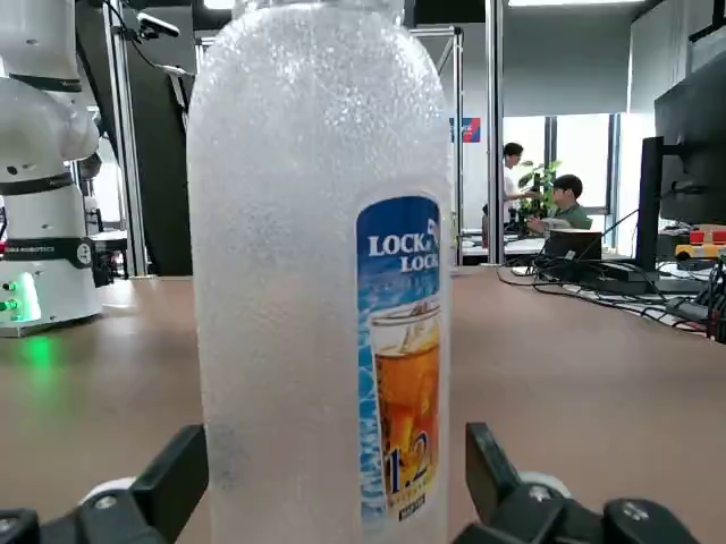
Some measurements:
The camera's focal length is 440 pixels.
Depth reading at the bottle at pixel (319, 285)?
11.8 centimeters.

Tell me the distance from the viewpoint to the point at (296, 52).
11.3 centimeters.

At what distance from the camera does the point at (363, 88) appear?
11.7 centimeters.

